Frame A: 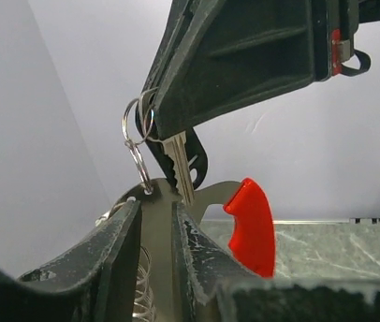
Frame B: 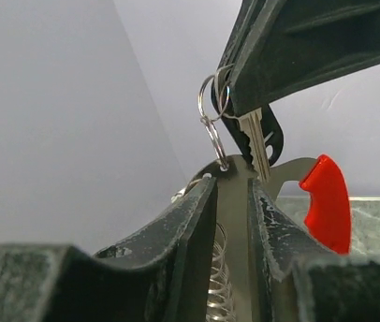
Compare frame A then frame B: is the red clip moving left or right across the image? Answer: right
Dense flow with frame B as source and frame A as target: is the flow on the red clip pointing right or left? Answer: left
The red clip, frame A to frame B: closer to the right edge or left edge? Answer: right edge
